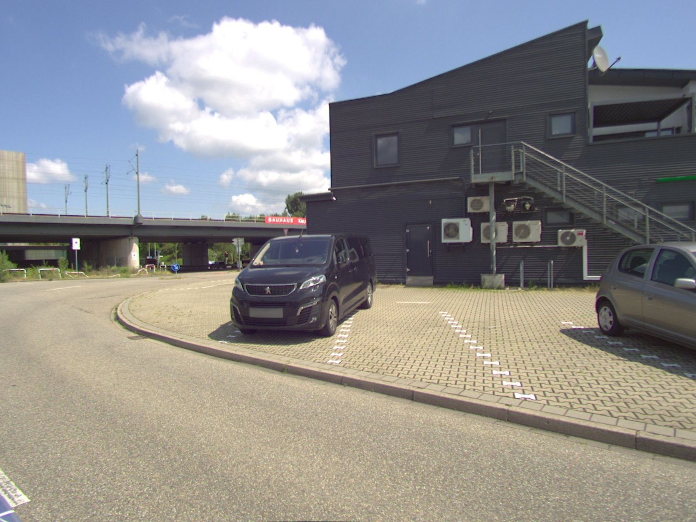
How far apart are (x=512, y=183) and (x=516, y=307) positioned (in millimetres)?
6609

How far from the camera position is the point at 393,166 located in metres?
17.1

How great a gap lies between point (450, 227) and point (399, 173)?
2947 mm

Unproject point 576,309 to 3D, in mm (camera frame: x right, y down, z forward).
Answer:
(5132, 1069, 10238)

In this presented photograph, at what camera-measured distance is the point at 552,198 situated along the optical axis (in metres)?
15.2

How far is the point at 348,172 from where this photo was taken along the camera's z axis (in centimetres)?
1769

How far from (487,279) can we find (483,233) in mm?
1650

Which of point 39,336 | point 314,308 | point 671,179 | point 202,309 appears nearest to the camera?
point 314,308

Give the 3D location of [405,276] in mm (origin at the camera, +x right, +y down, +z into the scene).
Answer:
(2197, 560, 17015)

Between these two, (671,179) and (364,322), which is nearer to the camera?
(364,322)

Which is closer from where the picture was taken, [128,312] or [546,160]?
[128,312]

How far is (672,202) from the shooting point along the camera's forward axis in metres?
14.6

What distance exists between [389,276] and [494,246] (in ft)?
13.3

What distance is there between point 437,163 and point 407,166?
1130mm

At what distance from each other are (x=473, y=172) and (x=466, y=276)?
3.74m

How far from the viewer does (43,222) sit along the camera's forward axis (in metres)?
46.0

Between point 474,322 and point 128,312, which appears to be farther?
point 128,312

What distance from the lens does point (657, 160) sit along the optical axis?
1464cm

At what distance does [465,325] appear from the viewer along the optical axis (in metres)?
8.41

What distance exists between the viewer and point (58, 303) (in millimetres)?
15161

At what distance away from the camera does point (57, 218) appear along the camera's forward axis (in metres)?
46.9

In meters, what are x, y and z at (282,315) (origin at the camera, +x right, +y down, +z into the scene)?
(-1.09, 0.89, 7.18)

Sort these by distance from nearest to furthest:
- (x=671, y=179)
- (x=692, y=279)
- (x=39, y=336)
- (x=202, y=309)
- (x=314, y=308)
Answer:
(x=692, y=279)
(x=314, y=308)
(x=39, y=336)
(x=202, y=309)
(x=671, y=179)
